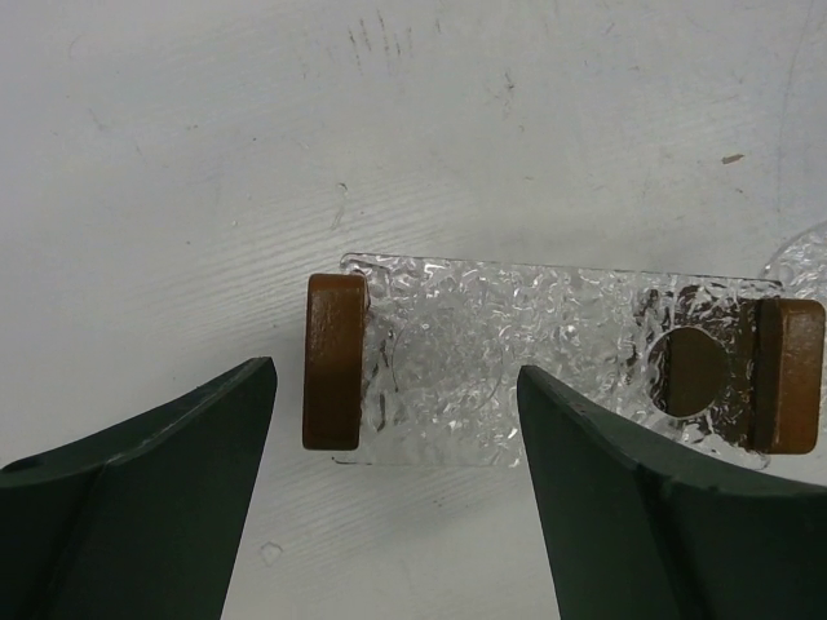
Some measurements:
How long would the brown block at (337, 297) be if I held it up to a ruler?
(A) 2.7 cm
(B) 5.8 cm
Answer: B
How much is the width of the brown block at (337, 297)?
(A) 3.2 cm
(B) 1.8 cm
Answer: B
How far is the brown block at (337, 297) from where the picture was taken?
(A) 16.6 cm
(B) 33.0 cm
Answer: A
